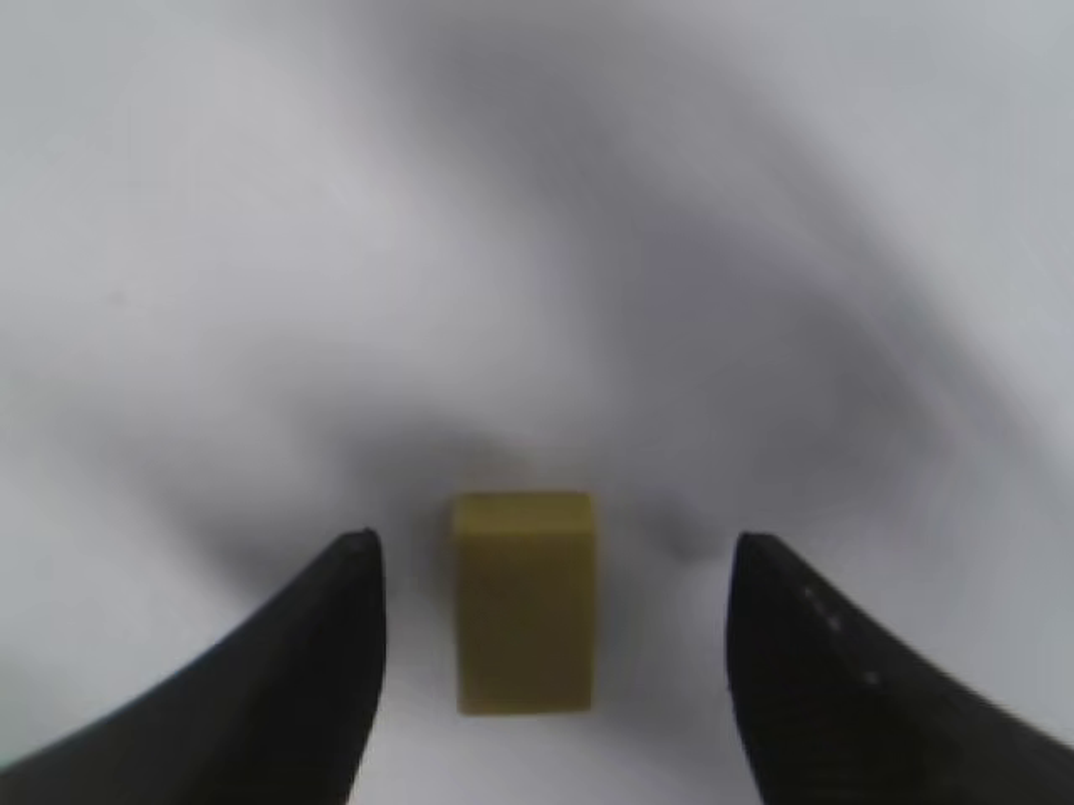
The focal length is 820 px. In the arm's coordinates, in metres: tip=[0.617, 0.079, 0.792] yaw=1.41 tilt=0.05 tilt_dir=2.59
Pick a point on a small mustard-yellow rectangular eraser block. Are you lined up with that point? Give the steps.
Small mustard-yellow rectangular eraser block: at (524, 626)
Going straight down, the gripper lands at: (552, 582)
Gap right in the image: about -0.004 m
Gap up in the image: about -0.008 m
Image right, in the arm's axes = (cos(yaw), sin(yaw)) = (cos(1.41), sin(1.41)) = (0.160, 0.987)
Image up, in the arm's axes = (-sin(yaw), cos(yaw)) = (-0.987, 0.160)
Move = gap right * image right + gap up * image up = -0.004 * (0.160, 0.987) + (-0.008) * (-0.987, 0.160) = (0.007, -0.005) m
New position = tip + move = (0.617, 0.079) + (0.007, -0.005) = (0.624, 0.074) m
Distance to move = sqrt(0.007^2 + (-0.005)^2) = 0.009 m
Lined up (within 0.02 m)? 0.009 < 0.02, so yes
